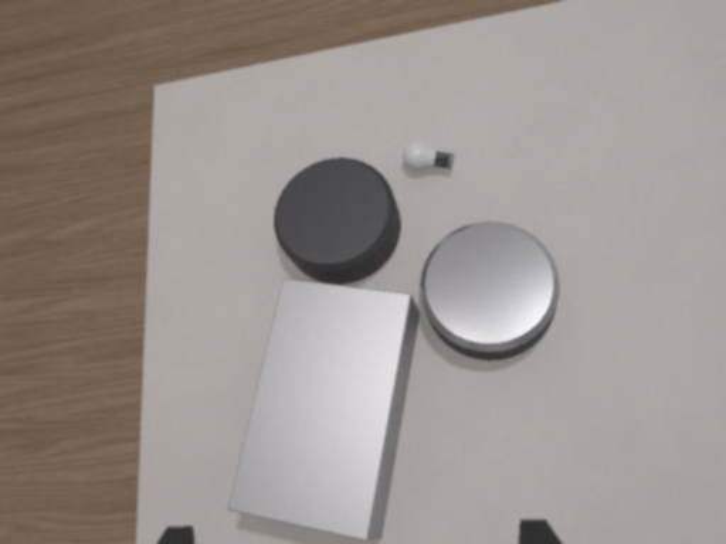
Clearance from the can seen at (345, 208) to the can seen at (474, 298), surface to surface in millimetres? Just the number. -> 30
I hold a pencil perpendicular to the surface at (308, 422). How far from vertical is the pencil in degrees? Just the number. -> 0
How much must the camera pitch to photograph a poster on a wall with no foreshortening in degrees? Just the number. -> 67
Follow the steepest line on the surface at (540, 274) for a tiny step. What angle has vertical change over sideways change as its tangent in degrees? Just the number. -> 0
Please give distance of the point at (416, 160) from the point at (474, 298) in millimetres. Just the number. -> 115
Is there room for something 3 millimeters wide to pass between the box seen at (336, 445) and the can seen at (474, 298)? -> Yes.
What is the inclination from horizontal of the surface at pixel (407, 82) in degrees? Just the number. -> 0
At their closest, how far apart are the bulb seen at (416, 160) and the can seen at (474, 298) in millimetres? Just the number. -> 54
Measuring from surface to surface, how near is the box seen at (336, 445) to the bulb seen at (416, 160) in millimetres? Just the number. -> 102
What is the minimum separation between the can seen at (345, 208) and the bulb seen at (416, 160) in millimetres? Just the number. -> 21
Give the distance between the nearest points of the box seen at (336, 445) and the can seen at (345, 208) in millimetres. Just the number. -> 12
